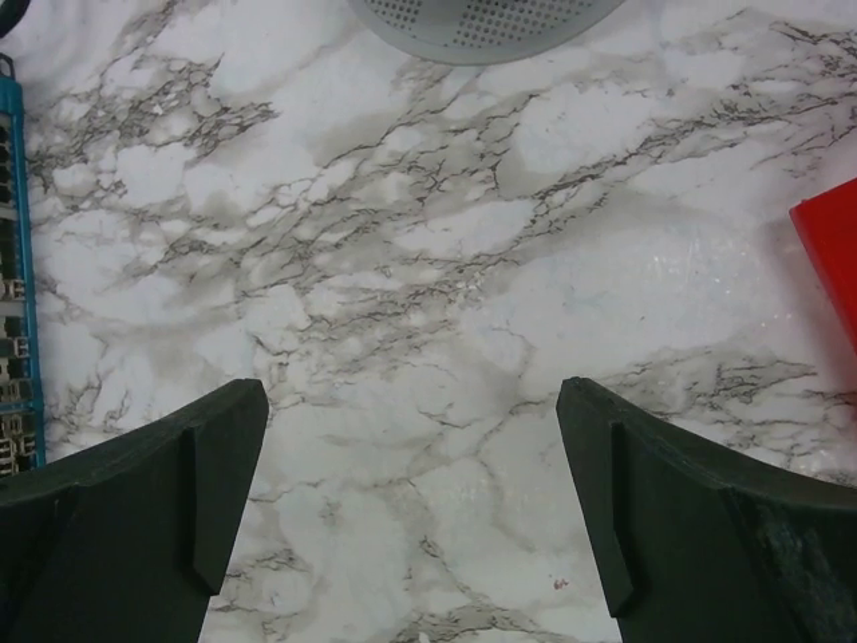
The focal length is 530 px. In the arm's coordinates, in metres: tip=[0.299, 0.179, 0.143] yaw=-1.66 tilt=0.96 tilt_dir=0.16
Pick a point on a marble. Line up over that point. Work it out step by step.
Marble: pixel (326, 215)
Spot straight below the gripper: (502, 372)
Offset right in the image ≈ -0.099 m
Offset up in the image ≈ 0.090 m
Image right, in the arm's axes = (cos(yaw), sin(yaw)) = (cos(-1.66), sin(-1.66)) = (-0.089, -0.996)
Image up, in the arm's axes = (-sin(yaw), cos(yaw)) = (0.996, -0.089)
Move = offset right * image right + offset up * image up = -0.099 * (-0.089, -0.996) + 0.090 * (0.996, -0.089) = (0.098, 0.091) m
Goal = tip + move = (0.299, 0.179) + (0.098, 0.091) = (0.397, 0.270) m
Length of the move = sqrt(0.098^2 + 0.091^2) = 0.134 m
Lined up before the move (within 0.02 m)? 0.134 >= 0.02, so no
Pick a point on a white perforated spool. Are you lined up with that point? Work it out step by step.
White perforated spool: pixel (457, 32)
Spot straight below the gripper: (502, 372)
Offset right in the image ≈ -0.019 m
Offset up in the image ≈ 0.180 m
Image right, in the arm's axes = (cos(yaw), sin(yaw)) = (cos(-1.66), sin(-1.66)) = (-0.089, -0.996)
Image up, in the arm's axes = (-sin(yaw), cos(yaw)) = (0.996, -0.089)
Move = offset right * image right + offset up * image up = -0.019 * (-0.089, -0.996) + 0.180 * (0.996, -0.089) = (0.181, 0.003) m
Goal = tip + move = (0.299, 0.179) + (0.181, 0.003) = (0.480, 0.182) m
Length of the move = sqrt(0.181^2 + 0.003^2) = 0.181 m
Lined up (within 0.02 m)? 0.181 >= 0.02, so no
